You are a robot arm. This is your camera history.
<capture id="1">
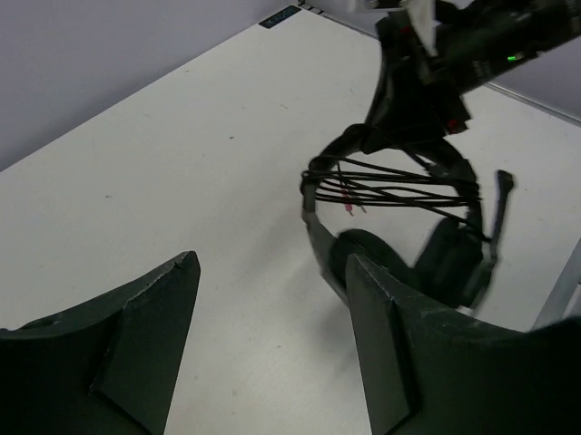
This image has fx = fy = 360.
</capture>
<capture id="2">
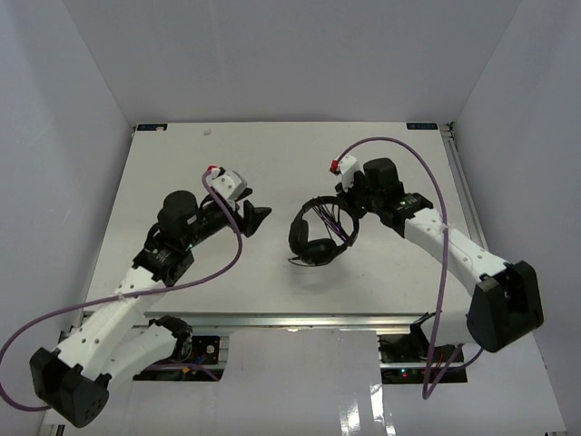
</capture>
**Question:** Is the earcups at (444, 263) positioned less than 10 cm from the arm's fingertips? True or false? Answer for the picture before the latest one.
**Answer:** False

